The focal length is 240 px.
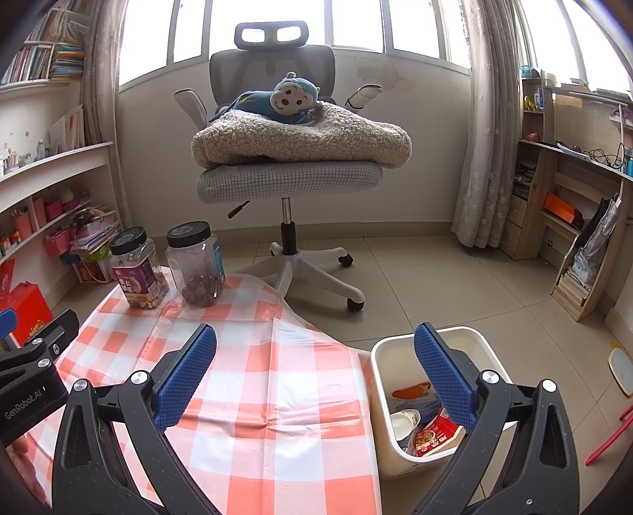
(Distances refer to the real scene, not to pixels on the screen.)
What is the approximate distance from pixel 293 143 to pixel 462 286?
91.3 centimetres

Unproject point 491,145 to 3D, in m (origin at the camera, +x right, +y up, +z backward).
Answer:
(0.872, 0.566, -0.884)

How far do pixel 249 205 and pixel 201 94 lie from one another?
0.691 m

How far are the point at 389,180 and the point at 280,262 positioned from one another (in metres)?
0.801

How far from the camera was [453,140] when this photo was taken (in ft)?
3.782

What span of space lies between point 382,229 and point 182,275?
1.168m

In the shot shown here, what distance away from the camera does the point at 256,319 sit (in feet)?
1.411

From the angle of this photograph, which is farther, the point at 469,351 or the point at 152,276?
the point at 152,276

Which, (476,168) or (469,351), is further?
(476,168)

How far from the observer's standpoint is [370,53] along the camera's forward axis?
91.8cm

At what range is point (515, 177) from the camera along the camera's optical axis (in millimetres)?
997

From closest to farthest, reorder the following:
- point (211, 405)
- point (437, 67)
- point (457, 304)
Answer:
point (211, 405) < point (457, 304) < point (437, 67)

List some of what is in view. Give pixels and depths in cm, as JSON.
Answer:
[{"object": "red wrapper", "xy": [437, 433], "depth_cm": 34.1}, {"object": "white trash bin", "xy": [400, 451], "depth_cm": 21.0}]

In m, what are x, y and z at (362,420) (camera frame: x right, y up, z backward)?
(0.060, -0.208, -0.262)

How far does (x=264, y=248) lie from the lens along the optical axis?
1306mm

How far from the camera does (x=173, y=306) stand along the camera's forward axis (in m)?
0.456

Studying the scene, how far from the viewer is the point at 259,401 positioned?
0.950 ft

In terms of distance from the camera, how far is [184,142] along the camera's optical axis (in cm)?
106.0
